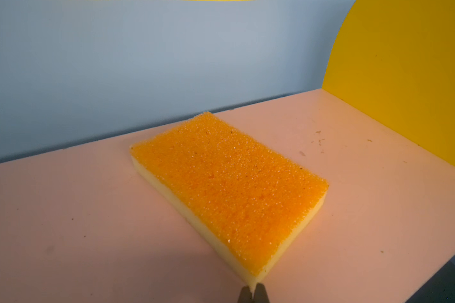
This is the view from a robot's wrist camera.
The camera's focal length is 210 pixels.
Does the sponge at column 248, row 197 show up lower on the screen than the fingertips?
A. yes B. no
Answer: B. no
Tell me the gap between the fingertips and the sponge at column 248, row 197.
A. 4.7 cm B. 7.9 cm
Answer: A. 4.7 cm
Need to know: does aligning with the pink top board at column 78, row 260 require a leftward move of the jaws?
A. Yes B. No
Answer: A. Yes
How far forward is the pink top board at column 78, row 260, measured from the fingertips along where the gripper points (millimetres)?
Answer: 21 mm.
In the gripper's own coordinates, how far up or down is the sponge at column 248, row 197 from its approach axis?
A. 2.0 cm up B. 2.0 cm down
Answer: A. 2.0 cm up
